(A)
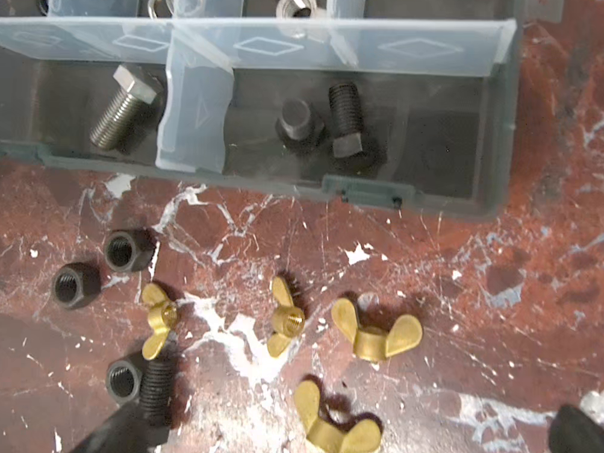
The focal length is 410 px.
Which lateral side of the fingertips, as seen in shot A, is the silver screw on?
left
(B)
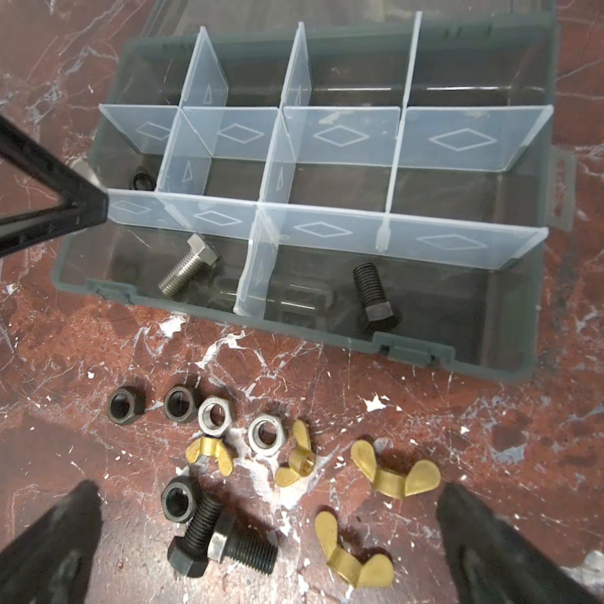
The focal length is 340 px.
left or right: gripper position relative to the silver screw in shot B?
right
